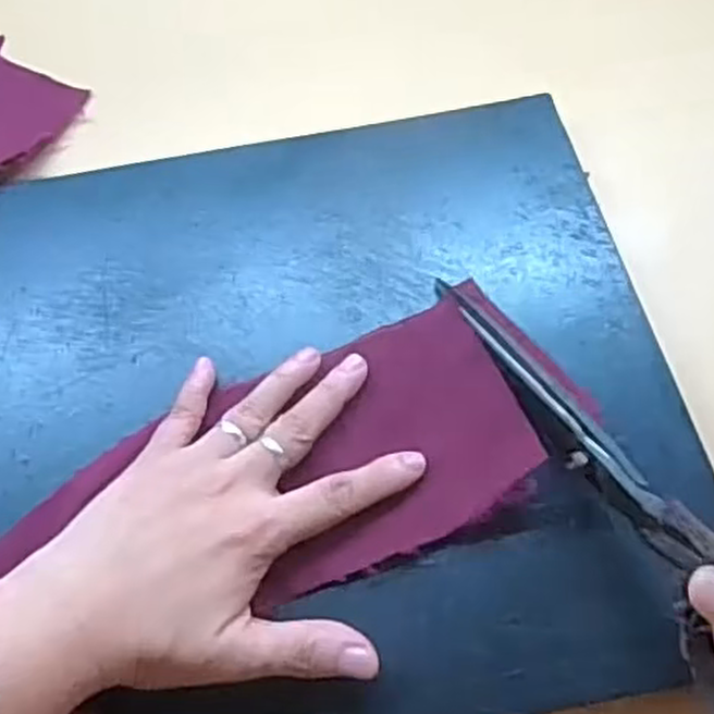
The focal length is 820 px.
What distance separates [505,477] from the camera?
36.7 cm

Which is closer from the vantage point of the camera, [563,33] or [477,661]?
[477,661]

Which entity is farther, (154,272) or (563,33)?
(563,33)

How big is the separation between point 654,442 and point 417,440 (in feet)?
0.34

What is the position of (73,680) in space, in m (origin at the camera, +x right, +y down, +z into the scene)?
(-0.101, 0.113, 0.302)

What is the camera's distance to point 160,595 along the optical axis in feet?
1.05

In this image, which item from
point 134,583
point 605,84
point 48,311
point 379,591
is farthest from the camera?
point 605,84

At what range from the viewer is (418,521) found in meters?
0.36

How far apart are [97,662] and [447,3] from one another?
416mm

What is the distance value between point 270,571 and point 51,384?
13.9cm

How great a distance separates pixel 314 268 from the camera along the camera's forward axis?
41.6 centimetres

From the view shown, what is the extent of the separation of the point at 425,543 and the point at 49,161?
292mm

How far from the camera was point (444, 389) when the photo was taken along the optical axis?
0.39 meters

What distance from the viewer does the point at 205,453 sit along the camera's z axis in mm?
359

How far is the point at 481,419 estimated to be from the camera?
0.38 metres

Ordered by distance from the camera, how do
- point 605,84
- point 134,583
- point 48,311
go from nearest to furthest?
point 134,583 < point 48,311 < point 605,84

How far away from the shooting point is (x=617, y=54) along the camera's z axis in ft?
1.58

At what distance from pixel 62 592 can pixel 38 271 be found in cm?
17.7

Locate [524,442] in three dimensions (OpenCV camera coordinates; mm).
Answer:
(73, 36, 373)

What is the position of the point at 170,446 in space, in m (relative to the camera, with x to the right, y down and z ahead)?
(-0.082, 0.039, 0.365)

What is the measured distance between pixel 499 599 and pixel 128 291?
0.22 metres

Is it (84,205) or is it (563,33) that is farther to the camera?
(563,33)

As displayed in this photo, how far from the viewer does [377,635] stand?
350mm
